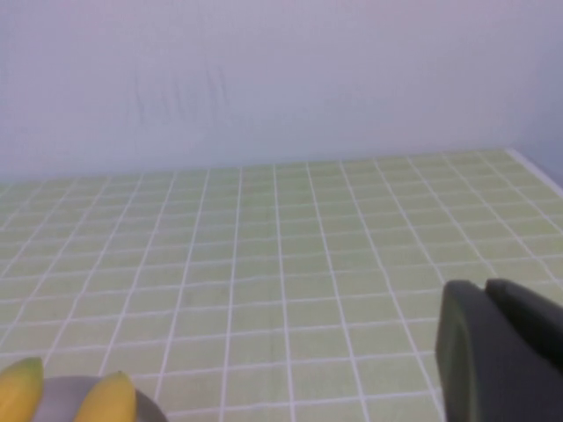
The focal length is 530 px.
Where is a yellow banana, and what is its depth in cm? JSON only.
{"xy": [110, 402], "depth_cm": 31.9}
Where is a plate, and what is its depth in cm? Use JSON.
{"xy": [65, 393], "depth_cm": 38.1}
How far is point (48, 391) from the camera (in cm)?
38.3
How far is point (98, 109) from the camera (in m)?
0.712
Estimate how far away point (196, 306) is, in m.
0.476
